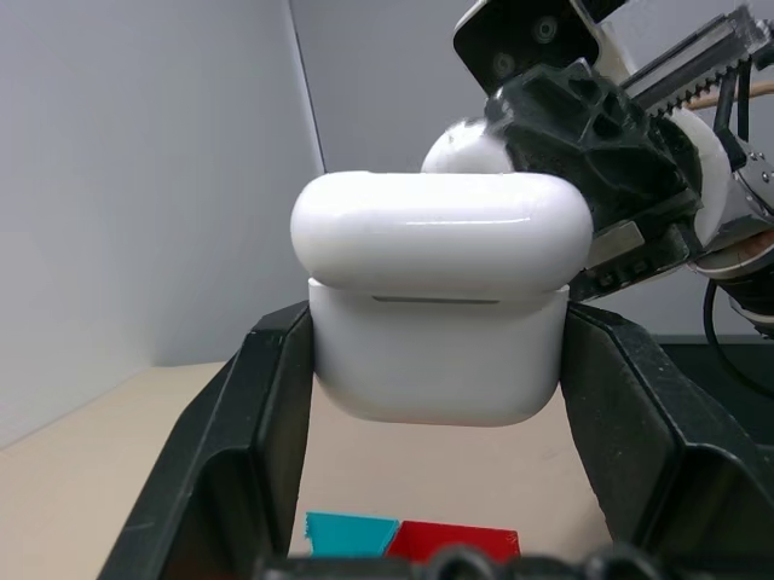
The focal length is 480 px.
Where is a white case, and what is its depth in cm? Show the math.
Position in the image: (438, 308)
Opposite edges: (310, 298), (568, 300)
Span in the image = √((568 - 310)² + (300 - 298)²) = 258 px
Physical span ≈ 4.8 cm
Distance = focal length · physical span / span in the image = 480 · 4.8 / 258 = 8.9 cm
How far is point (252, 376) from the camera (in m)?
0.071
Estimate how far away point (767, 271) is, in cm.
24.7
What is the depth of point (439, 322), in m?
0.088
